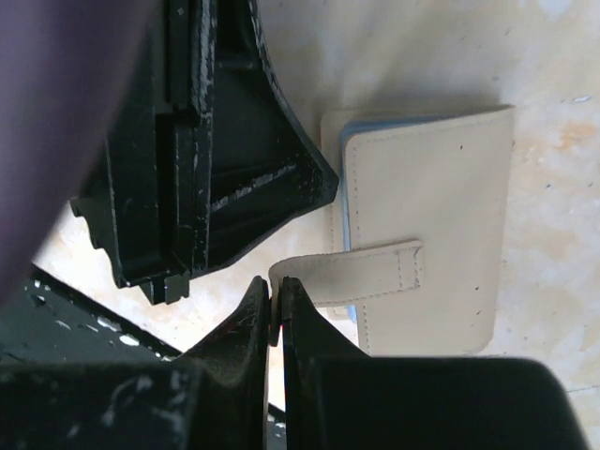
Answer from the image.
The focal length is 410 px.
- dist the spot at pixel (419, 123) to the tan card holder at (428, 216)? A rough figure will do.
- 39 mm
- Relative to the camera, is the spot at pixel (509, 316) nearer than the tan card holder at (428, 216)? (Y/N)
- N
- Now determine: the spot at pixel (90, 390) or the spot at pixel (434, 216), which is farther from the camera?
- The spot at pixel (434, 216)
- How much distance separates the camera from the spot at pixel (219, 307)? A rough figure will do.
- 227 mm
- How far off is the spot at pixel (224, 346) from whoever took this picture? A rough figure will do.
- 83 mm
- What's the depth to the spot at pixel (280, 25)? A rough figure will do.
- 172 mm
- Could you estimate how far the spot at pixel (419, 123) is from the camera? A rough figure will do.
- 164 mm
